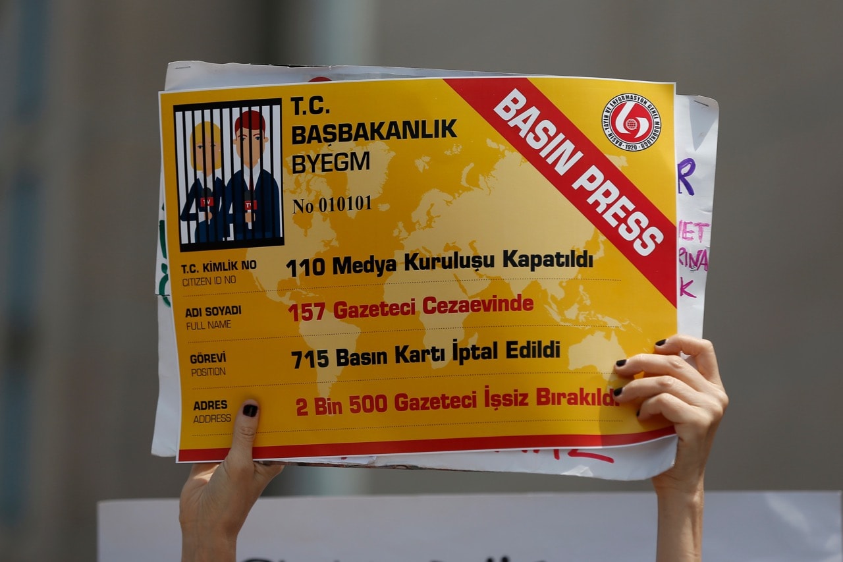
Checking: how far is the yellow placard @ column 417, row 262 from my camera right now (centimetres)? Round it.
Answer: 94 centimetres.
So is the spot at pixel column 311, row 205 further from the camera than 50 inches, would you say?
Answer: Nope.
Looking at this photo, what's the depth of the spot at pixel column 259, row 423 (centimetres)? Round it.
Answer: 94 centimetres.
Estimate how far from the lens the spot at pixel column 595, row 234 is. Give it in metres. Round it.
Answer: 0.94 metres.
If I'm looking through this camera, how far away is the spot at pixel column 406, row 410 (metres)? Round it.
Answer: 0.94 metres.
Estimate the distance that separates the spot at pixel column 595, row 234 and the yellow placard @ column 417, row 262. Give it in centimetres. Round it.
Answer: 15 centimetres.
